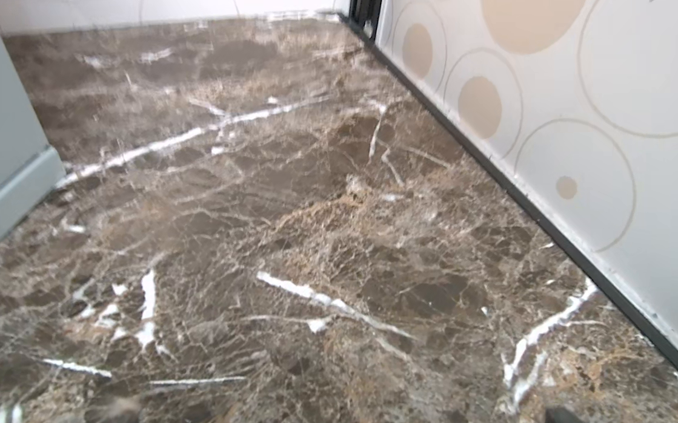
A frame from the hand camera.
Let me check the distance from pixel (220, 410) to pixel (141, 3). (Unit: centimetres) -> 40.1 centimetres
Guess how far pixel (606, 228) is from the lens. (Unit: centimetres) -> 30.8 centimetres
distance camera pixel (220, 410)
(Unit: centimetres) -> 17.3 centimetres
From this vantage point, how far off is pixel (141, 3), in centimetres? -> 41.5 centimetres
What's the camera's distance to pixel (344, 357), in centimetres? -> 19.4 centimetres
